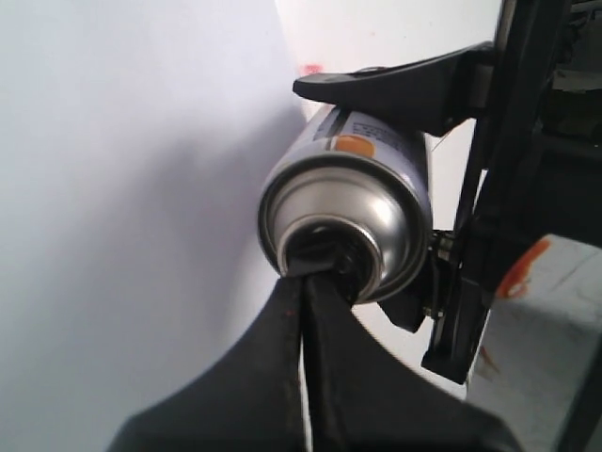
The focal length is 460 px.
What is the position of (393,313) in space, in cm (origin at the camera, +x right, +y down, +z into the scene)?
(4.3, 4.9, 21.0)

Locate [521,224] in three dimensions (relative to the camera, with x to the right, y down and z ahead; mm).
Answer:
(73, 6, 153)

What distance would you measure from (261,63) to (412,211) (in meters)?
0.150

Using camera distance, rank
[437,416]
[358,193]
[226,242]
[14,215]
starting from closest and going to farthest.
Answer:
[437,416] < [358,193] < [14,215] < [226,242]

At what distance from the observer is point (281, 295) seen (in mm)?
103

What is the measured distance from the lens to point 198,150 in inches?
9.01

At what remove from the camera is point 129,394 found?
0.210 meters

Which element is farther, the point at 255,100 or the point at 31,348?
the point at 255,100

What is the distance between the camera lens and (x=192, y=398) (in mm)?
63

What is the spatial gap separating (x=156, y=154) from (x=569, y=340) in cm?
17.2

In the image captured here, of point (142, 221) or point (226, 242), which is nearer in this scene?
point (142, 221)

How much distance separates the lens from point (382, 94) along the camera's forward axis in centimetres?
16.9

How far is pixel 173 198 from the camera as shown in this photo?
220mm

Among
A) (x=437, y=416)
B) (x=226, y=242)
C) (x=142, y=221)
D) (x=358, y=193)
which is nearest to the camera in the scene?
(x=437, y=416)

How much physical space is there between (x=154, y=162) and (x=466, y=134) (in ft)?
1.284

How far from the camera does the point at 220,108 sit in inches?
9.36

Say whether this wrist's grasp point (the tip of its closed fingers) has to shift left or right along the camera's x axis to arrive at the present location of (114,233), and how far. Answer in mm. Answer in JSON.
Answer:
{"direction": "left", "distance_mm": 80}

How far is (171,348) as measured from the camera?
22.7 cm

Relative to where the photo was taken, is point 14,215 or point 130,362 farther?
point 130,362

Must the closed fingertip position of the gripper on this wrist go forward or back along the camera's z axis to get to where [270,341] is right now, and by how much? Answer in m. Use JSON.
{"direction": "back", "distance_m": 0.036}

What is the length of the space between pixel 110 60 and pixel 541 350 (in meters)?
0.183

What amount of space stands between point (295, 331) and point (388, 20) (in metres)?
0.327

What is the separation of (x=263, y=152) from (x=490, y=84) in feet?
0.444

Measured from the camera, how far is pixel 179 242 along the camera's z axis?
0.224 meters

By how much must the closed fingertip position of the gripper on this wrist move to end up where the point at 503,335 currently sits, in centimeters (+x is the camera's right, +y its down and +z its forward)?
(5.2, 0.2, 0.2)

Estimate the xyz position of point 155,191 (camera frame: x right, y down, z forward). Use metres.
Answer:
(-0.066, -0.006, 0.212)

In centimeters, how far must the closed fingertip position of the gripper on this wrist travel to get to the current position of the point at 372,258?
3.1
